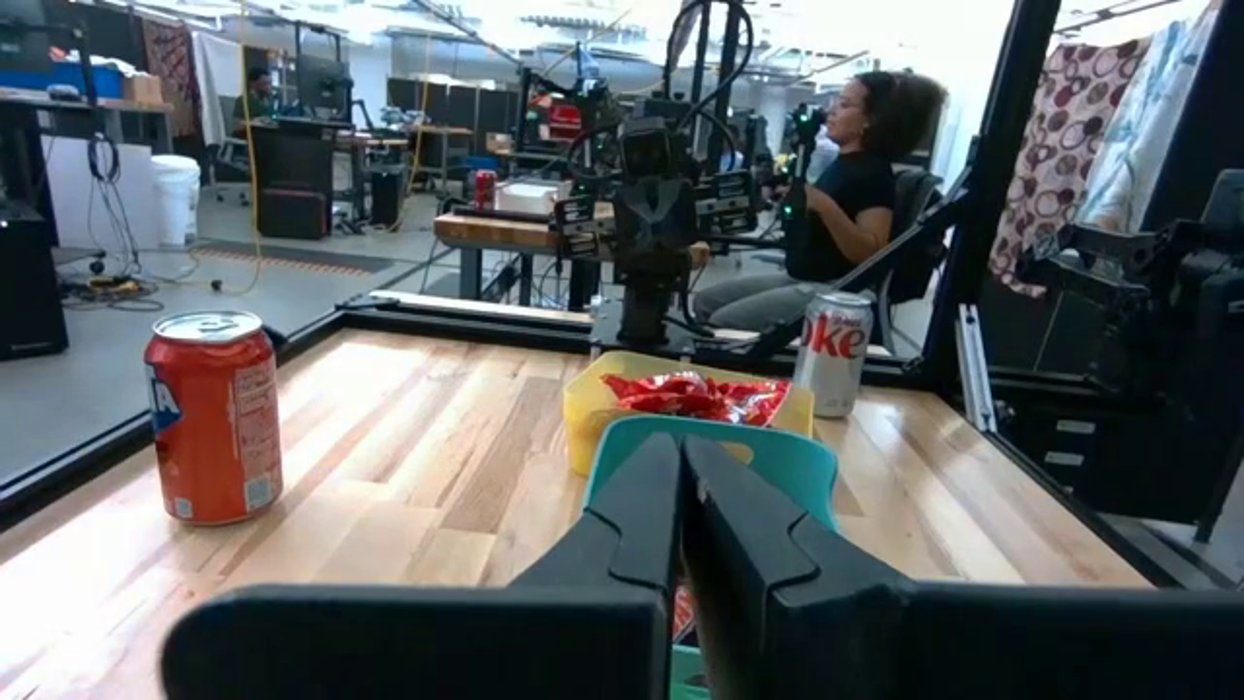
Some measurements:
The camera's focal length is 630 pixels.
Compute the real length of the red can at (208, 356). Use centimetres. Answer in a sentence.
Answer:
My estimate is 13.0 cm.
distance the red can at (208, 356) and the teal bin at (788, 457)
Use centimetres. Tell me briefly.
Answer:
Around 35.3 cm.
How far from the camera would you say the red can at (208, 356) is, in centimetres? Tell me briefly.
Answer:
Depth: 35.7 cm.
